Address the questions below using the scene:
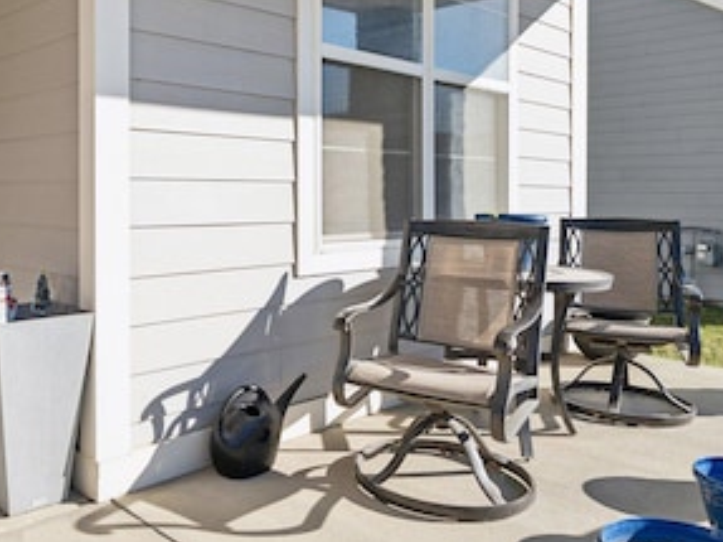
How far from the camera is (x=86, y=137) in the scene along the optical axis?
2.55 metres

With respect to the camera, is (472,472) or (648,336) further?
(648,336)

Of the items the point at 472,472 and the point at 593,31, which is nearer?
the point at 472,472

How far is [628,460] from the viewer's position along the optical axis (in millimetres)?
3618

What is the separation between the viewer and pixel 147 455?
9.36 ft

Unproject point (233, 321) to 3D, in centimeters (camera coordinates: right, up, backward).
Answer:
(-55, -21, -314)

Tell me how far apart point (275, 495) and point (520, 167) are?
3.08m

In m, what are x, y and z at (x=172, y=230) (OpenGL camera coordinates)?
(-0.74, 0.16, -2.85)

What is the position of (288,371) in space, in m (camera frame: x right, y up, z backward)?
(-0.35, -0.45, -3.46)

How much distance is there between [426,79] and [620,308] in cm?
163

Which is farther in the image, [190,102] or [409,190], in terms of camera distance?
[409,190]

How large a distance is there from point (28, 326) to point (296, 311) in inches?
52.8

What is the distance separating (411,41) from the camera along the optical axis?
417 centimetres

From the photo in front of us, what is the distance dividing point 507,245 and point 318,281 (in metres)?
0.85

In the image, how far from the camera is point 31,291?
2.97 m

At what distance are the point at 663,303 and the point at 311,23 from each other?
249cm

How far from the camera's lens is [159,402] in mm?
2886

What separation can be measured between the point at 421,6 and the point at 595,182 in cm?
632

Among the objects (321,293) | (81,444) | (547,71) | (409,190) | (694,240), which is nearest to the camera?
(81,444)

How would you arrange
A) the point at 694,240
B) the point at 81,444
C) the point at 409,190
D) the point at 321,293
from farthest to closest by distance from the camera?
1. the point at 694,240
2. the point at 409,190
3. the point at 321,293
4. the point at 81,444

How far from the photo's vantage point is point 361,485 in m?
2.99

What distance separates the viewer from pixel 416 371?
3.00 meters

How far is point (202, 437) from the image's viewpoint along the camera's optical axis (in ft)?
10.0
